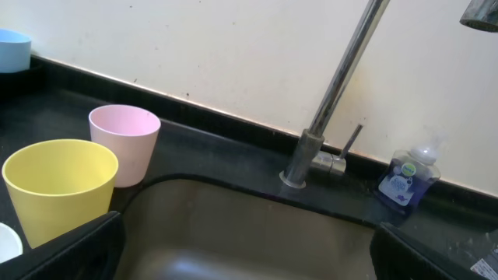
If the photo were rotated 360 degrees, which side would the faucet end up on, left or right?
right
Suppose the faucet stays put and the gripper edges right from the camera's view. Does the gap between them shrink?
yes
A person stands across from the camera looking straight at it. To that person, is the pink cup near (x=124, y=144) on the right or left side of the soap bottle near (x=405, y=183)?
right
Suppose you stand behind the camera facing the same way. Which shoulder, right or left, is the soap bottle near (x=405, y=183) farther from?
left
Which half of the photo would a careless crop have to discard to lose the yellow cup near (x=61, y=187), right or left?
left
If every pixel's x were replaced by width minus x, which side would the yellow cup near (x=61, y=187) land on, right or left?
right
